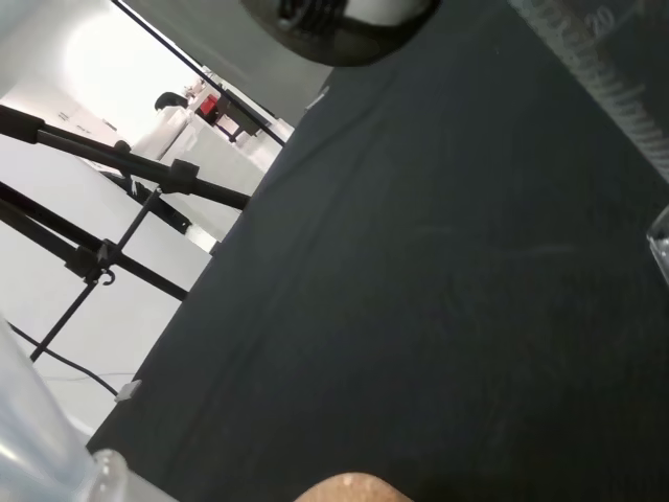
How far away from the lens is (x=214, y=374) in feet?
1.397

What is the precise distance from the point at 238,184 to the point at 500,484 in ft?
8.536

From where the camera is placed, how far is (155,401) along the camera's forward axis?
49.8cm

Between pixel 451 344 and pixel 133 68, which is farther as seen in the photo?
pixel 133 68

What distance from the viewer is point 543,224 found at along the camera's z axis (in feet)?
0.781

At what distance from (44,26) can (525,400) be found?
781.2 cm

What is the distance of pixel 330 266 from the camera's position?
38.6 centimetres

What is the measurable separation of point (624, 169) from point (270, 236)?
362 mm

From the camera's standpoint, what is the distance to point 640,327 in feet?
0.563

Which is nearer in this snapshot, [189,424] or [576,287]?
[576,287]

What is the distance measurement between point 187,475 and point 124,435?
6.78 inches

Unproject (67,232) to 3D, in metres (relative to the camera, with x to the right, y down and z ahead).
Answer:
(-0.390, -0.028, 0.930)

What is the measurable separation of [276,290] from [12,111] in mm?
464

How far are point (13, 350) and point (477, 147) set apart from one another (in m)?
0.252

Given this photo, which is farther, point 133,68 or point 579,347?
point 133,68

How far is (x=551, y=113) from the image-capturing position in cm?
28.8

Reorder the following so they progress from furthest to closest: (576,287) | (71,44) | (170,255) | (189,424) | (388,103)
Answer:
(71,44) → (170,255) → (388,103) → (189,424) → (576,287)

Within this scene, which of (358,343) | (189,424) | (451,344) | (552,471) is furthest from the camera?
(189,424)

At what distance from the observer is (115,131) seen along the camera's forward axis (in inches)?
282.36

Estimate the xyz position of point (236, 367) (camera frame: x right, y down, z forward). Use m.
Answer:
(-0.063, 0.073, 0.402)

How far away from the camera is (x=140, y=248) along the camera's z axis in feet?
7.691

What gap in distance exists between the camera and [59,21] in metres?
6.909

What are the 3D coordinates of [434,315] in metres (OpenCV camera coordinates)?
(0.039, 0.025, 0.256)
